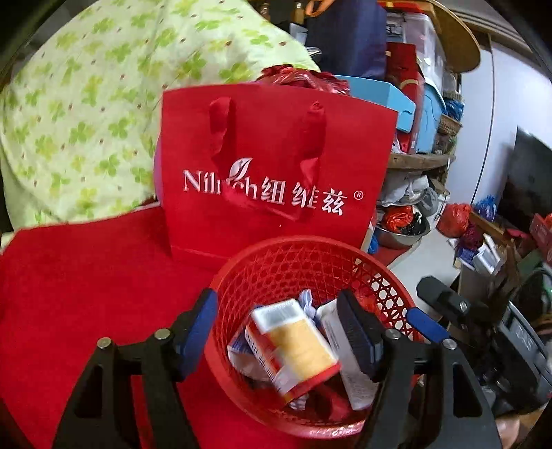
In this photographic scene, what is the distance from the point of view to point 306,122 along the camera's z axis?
0.23 meters

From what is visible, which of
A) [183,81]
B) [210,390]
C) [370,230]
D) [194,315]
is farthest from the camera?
[370,230]

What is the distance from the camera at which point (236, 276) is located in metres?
0.23

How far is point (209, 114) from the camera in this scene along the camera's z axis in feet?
0.81

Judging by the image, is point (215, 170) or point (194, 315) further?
point (215, 170)

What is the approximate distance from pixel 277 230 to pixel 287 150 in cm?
12.5

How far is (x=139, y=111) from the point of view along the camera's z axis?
62.7 cm

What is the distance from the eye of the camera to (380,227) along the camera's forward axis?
112.2 cm

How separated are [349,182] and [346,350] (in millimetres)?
211

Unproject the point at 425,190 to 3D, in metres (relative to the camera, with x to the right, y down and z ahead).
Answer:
(0.881, -0.272, 1.001)

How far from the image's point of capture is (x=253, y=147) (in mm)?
269

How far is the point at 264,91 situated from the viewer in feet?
0.73

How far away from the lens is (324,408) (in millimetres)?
135

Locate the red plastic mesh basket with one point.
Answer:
[310,256]

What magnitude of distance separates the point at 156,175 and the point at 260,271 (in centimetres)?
48.4

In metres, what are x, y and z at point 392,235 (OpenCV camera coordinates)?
(0.672, -0.011, 1.094)

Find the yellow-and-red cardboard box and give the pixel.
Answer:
(293, 349)

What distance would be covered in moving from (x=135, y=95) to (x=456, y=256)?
2193mm

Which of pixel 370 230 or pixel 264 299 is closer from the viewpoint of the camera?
pixel 264 299
